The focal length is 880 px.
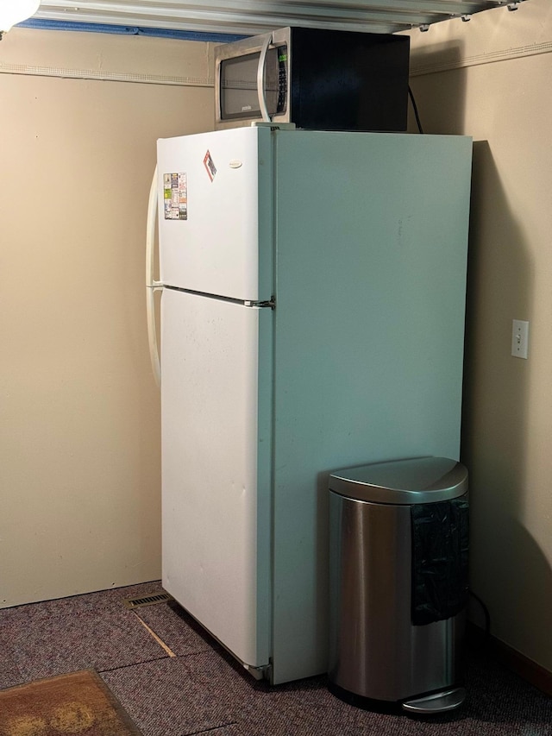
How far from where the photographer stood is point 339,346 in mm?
2738

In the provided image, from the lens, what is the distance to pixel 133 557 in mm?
3592

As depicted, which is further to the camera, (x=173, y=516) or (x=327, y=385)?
(x=173, y=516)

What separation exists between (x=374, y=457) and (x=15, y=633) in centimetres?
146

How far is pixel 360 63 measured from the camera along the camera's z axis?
279 centimetres

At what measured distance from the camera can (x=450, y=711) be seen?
268 cm

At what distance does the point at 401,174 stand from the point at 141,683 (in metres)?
1.81

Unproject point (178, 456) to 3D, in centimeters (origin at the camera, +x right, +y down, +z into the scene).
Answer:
(-35, 32, 318)

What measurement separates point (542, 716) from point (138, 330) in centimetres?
197

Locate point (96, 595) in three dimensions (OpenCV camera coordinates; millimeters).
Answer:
(-715, 906, 3510)

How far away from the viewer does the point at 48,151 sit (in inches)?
127

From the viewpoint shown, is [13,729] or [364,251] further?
[364,251]

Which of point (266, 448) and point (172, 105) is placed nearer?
point (266, 448)

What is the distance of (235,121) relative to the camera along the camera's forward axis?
115 inches

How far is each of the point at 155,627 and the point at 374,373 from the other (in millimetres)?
1274

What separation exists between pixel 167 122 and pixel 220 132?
31.0 inches

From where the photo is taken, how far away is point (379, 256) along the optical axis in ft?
9.01

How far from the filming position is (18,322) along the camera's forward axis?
10.7 ft

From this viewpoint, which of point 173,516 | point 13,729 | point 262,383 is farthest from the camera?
point 173,516

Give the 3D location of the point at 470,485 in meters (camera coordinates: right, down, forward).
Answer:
(0.69, 0.41, 3.11)

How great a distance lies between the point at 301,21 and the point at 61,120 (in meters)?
0.93

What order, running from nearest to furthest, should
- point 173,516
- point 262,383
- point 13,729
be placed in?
point 13,729 → point 262,383 → point 173,516

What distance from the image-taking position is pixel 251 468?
8.87 ft
